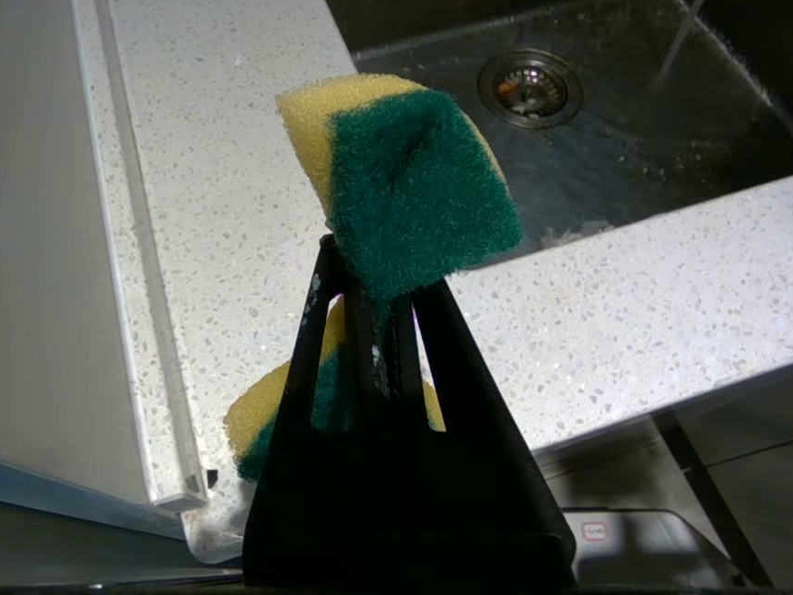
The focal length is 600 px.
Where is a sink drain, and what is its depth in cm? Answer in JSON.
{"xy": [529, 85], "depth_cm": 69.6}
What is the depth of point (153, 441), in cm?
28.9
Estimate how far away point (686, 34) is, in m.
0.727
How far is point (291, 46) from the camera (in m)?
0.427
